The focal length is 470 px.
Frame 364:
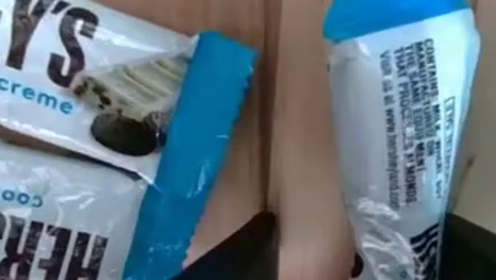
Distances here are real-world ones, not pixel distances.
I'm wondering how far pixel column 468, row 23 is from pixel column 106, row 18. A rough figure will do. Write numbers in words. Sixty-three millimetres
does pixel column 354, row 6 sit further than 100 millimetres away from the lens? No
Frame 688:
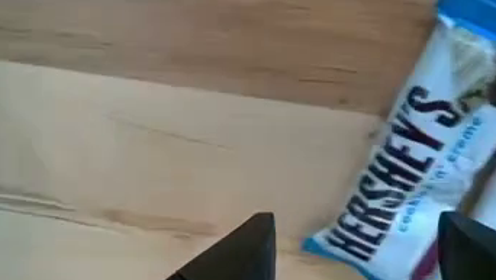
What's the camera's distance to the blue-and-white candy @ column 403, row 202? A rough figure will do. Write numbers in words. One hundred twenty-four millimetres
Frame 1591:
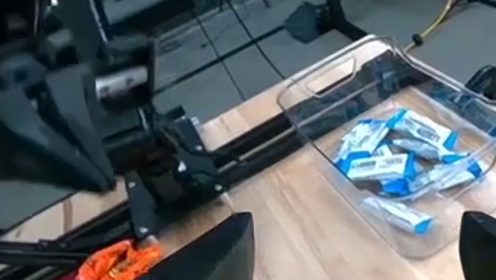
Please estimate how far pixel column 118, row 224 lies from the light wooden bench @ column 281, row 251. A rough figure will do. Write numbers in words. Two hundred forty-seven millimetres
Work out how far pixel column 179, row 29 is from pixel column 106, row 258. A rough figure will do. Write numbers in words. Three thousand four hundred seventy-one millimetres
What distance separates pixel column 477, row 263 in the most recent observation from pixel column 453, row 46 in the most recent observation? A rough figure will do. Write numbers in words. Two thousand four hundred nineteen millimetres
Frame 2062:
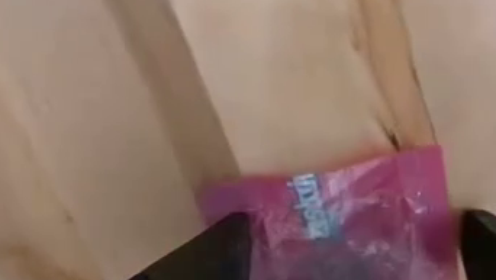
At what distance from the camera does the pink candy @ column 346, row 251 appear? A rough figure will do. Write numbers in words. One hundred three millimetres
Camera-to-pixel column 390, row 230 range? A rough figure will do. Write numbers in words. One hundred millimetres
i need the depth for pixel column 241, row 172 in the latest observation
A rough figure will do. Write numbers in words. One hundred two millimetres
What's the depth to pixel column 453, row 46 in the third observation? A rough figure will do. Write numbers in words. Two thousand two hundred forty-three millimetres
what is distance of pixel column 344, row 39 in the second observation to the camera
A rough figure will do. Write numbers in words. One hundred fifteen millimetres
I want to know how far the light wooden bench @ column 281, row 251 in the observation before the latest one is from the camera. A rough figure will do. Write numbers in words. Five hundred twenty-four millimetres
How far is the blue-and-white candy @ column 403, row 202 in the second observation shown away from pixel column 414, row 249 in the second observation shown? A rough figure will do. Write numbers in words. Sixteen millimetres
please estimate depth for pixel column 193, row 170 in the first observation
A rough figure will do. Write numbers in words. Ninety-two millimetres
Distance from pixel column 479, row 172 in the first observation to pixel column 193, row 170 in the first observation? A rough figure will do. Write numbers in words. Sixty millimetres
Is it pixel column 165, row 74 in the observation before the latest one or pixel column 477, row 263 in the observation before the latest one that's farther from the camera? Pixel column 165, row 74 in the observation before the latest one
